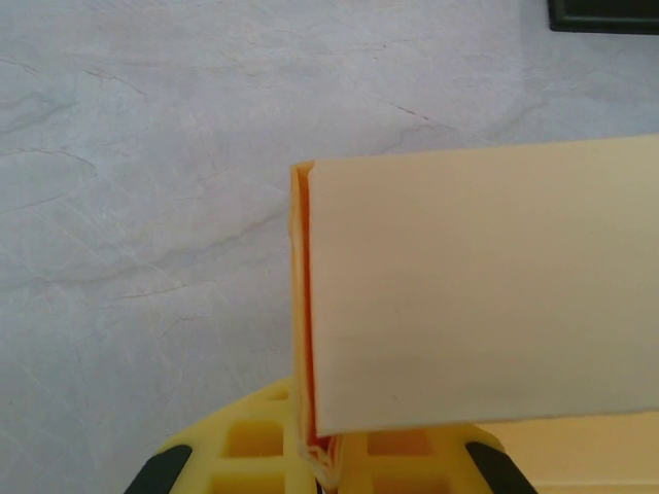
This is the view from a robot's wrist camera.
- farther object (the spot at <67, 181> | the spot at <556, 292>): The spot at <67, 181>.
- distance the spot at <556, 292> to the spot at <273, 361>: 114 millimetres.
- distant one of the spot at <355, 85>, the spot at <100, 466>: The spot at <355, 85>.
- dist the spot at <405, 393> to the spot at <67, 181>: 213 millimetres.
- distance from the spot at <100, 466> to the spot at <23, 57>: 260 millimetres.
- the spot at <23, 57> z distance from camera: 258 millimetres.
- depth reading for the spot at <273, 361>: 148 millimetres.
- camera depth of the spot at <405, 393>: 47 millimetres.
